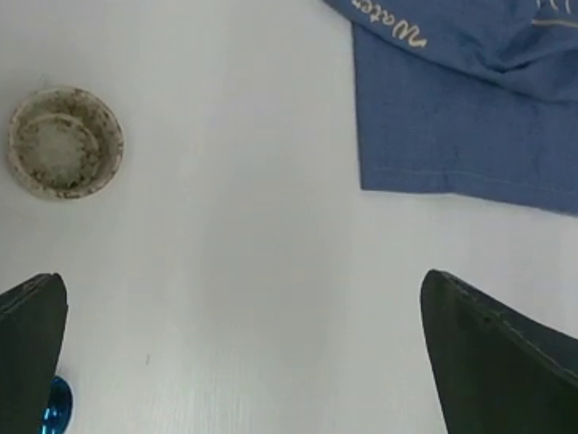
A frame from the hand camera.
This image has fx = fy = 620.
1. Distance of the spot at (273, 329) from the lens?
47.2 centimetres
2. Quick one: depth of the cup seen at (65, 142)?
40.7 centimetres
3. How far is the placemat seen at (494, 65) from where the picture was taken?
61.9 centimetres
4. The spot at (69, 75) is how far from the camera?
41.8 centimetres
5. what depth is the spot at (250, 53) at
49.5 centimetres
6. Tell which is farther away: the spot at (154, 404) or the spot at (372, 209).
the spot at (372, 209)
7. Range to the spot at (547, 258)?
63.6 centimetres
